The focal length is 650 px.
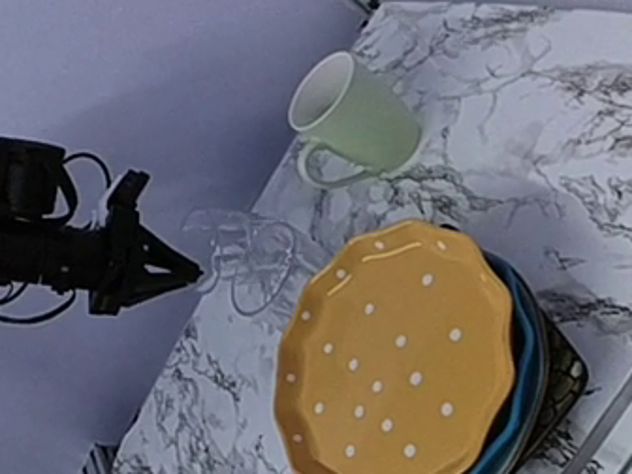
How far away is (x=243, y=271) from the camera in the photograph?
2.429 feet

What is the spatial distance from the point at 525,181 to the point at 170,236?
19.76 inches

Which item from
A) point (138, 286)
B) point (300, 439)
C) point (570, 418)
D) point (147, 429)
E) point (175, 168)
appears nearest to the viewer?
point (570, 418)

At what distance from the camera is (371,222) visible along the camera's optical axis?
0.598 m

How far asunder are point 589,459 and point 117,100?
65.4cm

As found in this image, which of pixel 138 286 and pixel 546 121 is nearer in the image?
pixel 546 121

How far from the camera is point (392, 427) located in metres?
0.399

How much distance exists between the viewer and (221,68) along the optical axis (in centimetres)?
80.2

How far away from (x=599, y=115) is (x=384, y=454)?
0.288 metres

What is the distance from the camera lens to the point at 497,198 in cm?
48.9

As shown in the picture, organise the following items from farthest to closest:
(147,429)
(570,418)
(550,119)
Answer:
(147,429)
(550,119)
(570,418)

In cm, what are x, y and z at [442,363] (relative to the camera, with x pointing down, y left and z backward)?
(7.8, -7.9, -39.1)

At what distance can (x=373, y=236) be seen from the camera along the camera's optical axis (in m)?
0.456

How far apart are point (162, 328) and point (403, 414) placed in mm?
535

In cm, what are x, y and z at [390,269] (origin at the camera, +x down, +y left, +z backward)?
(2.3, -5.2, -45.1)

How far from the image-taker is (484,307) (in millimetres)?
383

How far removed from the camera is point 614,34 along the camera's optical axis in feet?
1.527

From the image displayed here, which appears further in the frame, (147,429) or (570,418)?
(147,429)

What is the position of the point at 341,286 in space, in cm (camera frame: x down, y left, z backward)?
(3.7, -1.9, -47.7)

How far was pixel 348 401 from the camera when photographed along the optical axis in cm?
43.3

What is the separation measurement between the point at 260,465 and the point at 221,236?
33.0 cm

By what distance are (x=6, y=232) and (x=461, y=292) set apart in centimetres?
38.4

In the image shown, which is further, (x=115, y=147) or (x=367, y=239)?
(x=115, y=147)
